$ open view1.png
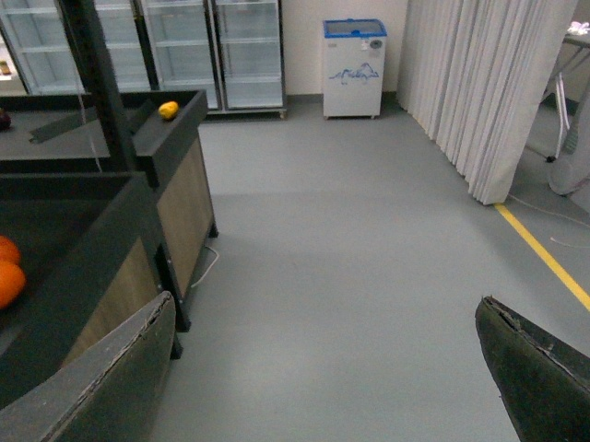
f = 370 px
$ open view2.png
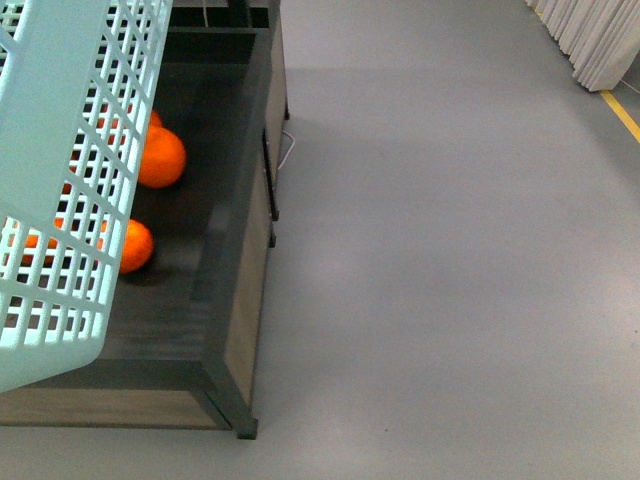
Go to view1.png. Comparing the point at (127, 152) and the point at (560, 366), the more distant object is the point at (127, 152).
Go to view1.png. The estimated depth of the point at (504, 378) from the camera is 8.8 cm.
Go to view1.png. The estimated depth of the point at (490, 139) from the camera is 195.0 cm.
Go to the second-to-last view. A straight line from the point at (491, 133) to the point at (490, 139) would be 2.9 cm long.
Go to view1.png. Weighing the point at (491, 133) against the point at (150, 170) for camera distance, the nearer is the point at (150, 170).
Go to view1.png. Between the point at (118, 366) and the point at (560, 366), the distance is 8.8 cm.
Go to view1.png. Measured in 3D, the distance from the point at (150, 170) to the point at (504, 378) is 99.0 cm.
